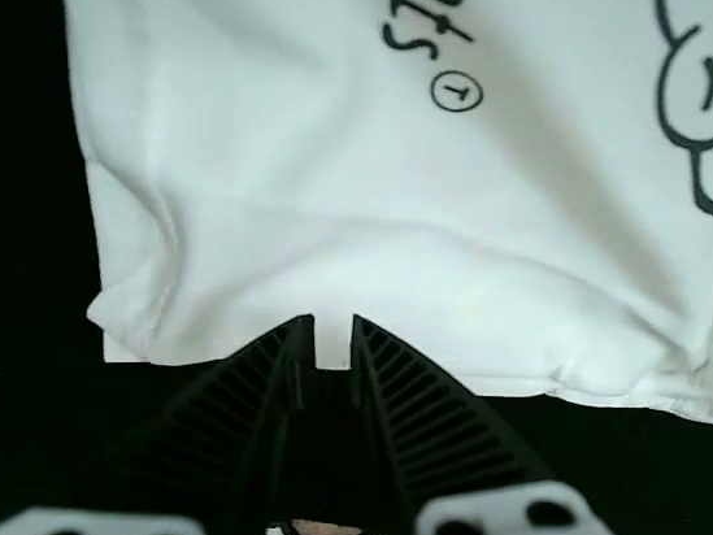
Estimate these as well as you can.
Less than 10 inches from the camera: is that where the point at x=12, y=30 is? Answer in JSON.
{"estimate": true}
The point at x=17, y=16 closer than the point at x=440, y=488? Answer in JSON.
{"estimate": false}
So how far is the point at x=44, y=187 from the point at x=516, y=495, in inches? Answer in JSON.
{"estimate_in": 5.7}
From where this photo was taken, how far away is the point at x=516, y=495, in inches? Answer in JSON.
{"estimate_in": 3.0}
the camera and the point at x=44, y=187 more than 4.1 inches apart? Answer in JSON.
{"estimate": true}
